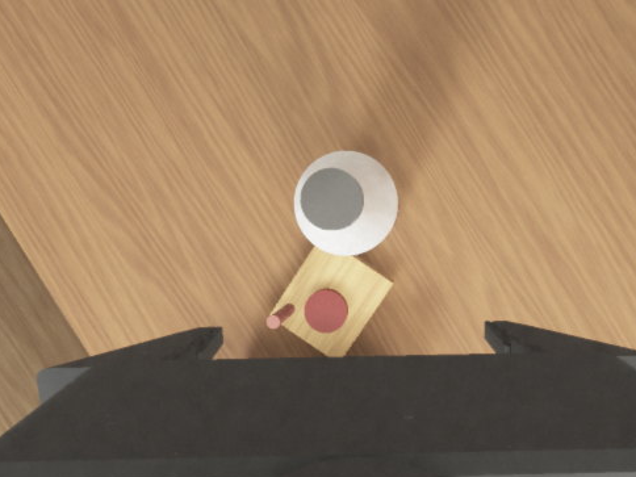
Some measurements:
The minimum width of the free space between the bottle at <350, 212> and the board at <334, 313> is 6 millimeters.
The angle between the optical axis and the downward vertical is 11°.
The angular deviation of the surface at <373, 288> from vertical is 90°.
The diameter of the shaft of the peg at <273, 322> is 10 millimeters.
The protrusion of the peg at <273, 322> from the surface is 51 millimeters.
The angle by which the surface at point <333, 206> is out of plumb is 90°.
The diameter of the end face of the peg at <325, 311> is 37 millimeters.
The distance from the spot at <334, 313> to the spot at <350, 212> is 180 millimeters.
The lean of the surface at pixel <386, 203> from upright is 26°.
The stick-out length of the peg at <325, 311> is 9 millimeters.
